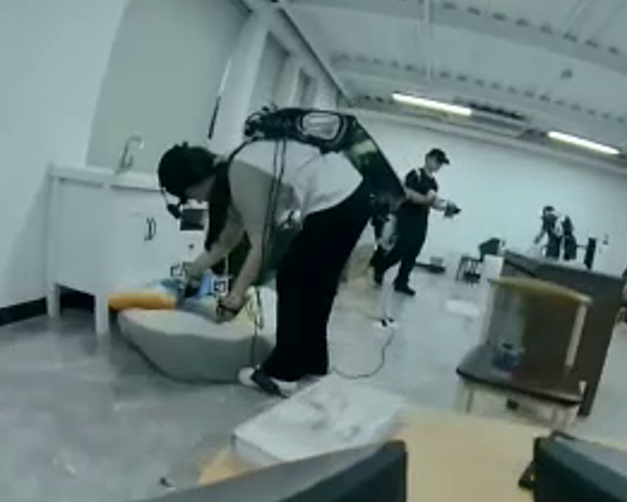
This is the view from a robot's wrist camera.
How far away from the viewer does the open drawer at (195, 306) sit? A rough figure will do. I can't tell, because I don't see any open drawer.
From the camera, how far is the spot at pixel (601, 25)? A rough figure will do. 2.2 m
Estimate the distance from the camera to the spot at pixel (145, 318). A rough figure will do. 1.7 m
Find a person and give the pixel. (270, 246)
